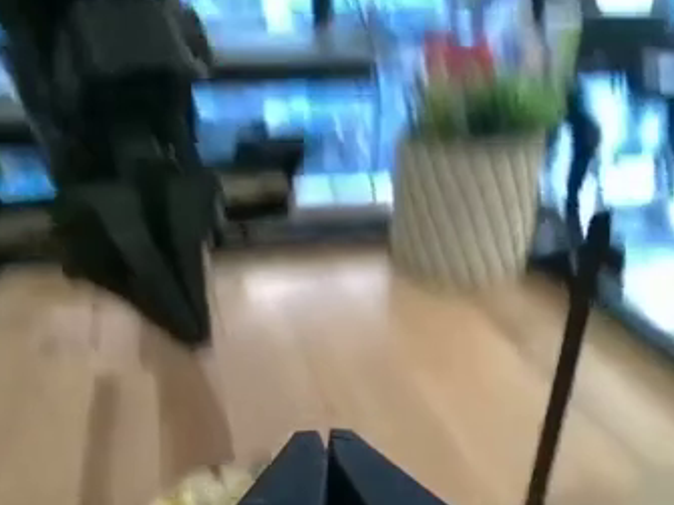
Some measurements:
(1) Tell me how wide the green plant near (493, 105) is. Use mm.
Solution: 48 millimeters.
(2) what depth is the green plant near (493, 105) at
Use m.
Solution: 0.547 meters.
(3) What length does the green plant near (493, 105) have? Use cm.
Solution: 12.4 centimeters.
